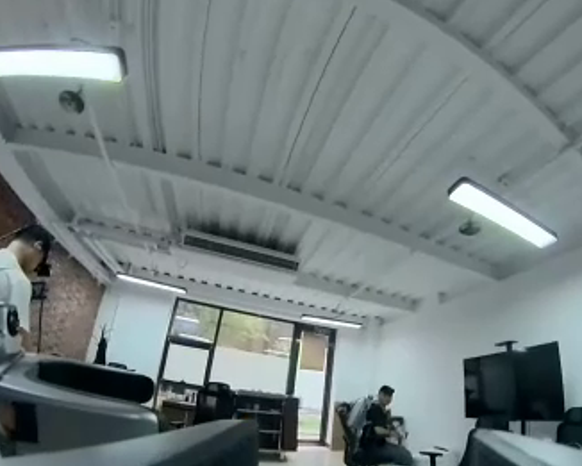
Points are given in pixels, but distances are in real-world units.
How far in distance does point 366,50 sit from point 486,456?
2.006 m

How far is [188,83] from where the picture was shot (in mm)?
2067

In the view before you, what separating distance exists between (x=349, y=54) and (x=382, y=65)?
227mm

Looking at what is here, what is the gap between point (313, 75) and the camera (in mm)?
1813

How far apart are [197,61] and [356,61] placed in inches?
44.14

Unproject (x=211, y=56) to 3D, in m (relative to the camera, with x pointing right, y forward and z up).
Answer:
(-0.608, 1.866, 1.260)

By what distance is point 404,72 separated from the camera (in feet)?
5.220

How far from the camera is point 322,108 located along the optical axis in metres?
1.995

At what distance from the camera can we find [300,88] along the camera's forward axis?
1915mm

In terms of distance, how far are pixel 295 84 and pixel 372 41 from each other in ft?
1.985

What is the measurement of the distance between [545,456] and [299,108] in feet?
7.379

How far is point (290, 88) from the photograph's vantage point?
1.937 meters

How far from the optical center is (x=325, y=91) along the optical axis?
6.207 ft

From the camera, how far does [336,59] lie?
1.685m

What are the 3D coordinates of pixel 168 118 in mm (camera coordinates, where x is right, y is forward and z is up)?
(-1092, 2378, 1010)

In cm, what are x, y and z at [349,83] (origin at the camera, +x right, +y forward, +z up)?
(35.4, 178.6, 105.0)

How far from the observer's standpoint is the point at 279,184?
2.772 metres
